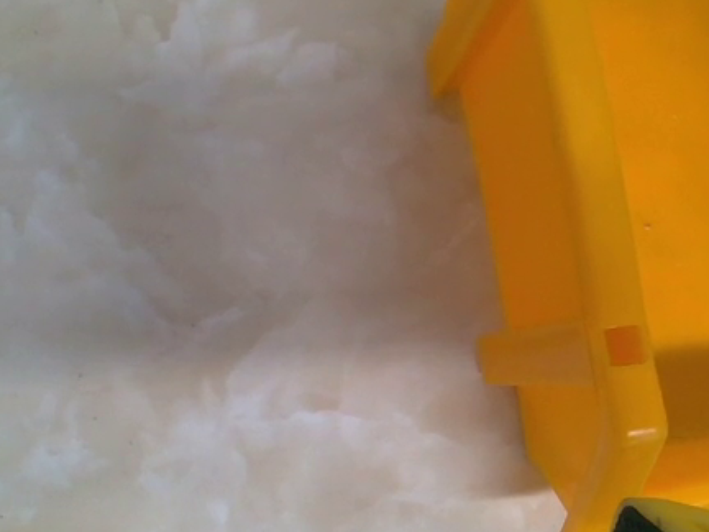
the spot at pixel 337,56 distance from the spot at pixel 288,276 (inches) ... 2.9
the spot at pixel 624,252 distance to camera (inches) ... 5.0
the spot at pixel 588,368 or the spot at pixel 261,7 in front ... spot at pixel 588,368
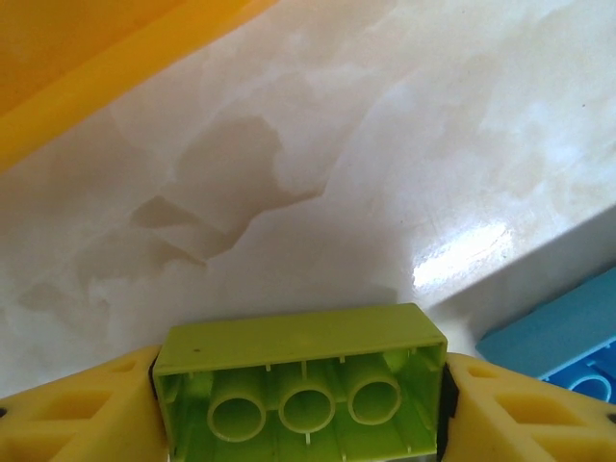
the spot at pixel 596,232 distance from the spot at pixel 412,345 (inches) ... 2.7
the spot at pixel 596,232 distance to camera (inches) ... 4.2
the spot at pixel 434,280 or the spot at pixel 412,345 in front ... spot at pixel 412,345
